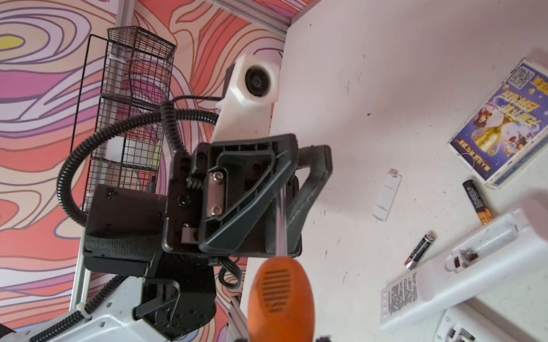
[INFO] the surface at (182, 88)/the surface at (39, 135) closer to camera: the surface at (39, 135)
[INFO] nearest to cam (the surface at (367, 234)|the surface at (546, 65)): the surface at (546, 65)
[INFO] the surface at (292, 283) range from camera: 93 mm
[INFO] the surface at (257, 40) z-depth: 814 mm
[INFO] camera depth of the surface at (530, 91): 233 mm
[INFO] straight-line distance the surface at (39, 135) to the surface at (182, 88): 313 mm
